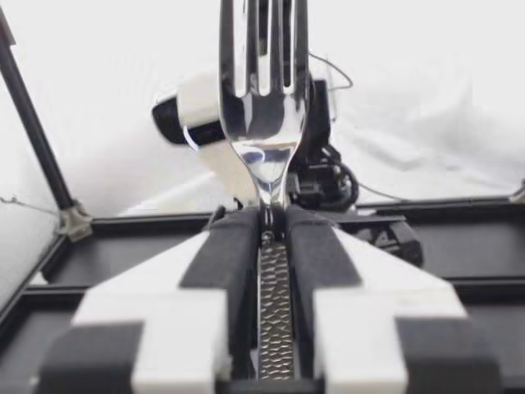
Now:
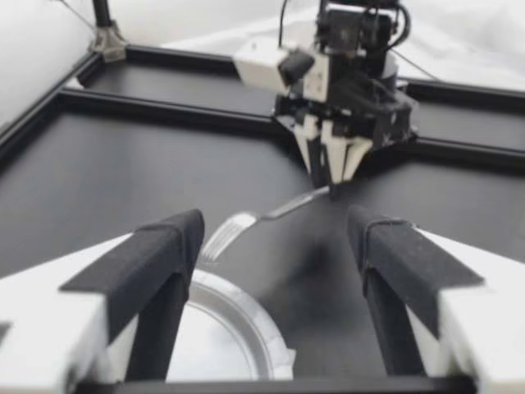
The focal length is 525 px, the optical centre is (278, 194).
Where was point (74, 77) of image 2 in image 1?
[38, 272]
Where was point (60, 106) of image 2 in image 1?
[27, 306]
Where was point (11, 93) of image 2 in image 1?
out of view
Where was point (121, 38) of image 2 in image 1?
[85, 214]
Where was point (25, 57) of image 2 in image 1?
out of view
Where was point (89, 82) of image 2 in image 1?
[56, 271]
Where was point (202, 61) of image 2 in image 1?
[165, 224]
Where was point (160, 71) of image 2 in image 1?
[125, 244]
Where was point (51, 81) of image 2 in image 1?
[17, 280]
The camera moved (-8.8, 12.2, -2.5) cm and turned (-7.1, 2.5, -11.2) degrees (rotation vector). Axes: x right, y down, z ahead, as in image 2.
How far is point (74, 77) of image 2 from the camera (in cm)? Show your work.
In image 1: (38, 272)
Lens distortion: small
With the camera's turn undone = (38, 272) rotated by (7.1, -2.5, 11.2) degrees = (7, 157)
Parallax in y = 157 − 77 = 80 px
Pixels from centre = 157 − 194 = -37 px
Depth = (focal length × move down − pixels from centre × move ahead) / parallax = (525 × 12.2 − (-37) × (-2.5)) / 80 = (6405 − 92.5) / 80 = 6312.5 / 80 = 78.9 cm
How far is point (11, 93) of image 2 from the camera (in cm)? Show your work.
In image 1: out of view, so can't triangulate
Depth ≈ 72.3 cm
